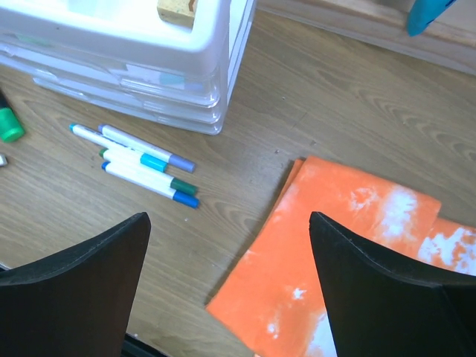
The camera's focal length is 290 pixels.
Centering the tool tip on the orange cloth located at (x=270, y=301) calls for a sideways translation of 4.2 centimetres right.
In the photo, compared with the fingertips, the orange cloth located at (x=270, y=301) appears lower.
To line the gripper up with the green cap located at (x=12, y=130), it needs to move 25.7 centimetres left.
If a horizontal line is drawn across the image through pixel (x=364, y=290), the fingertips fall above it.
